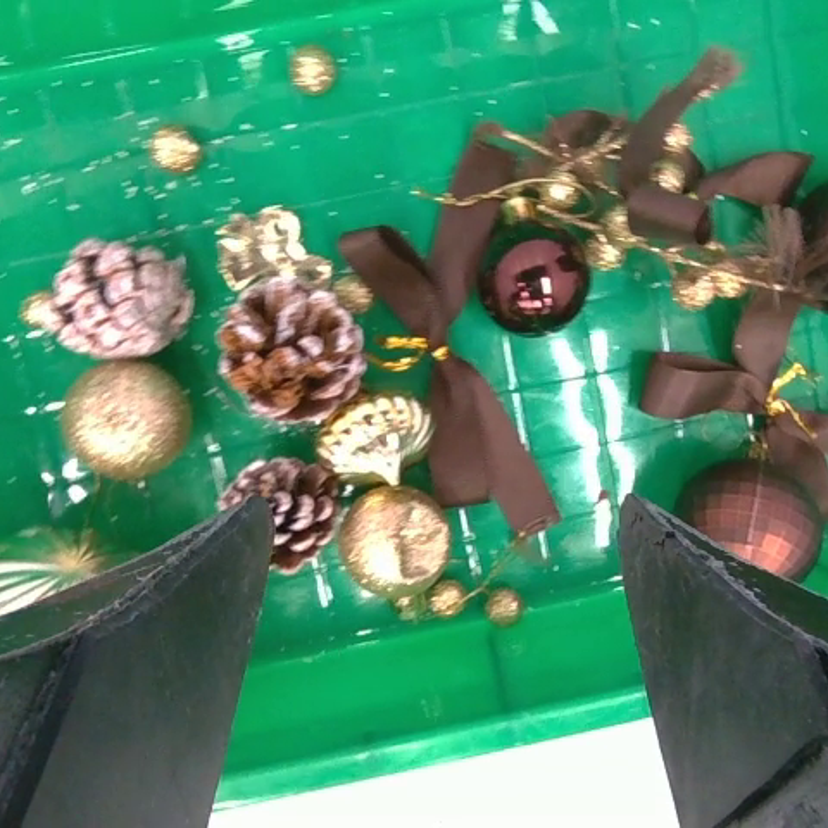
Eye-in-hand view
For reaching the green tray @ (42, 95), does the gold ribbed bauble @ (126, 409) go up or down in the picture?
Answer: up
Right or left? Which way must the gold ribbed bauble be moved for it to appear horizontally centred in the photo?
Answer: right
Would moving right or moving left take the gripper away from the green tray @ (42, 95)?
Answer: right
